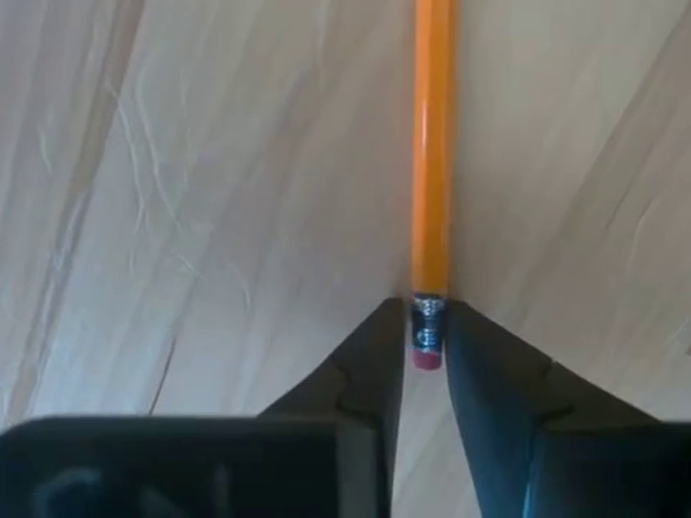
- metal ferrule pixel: 426,312
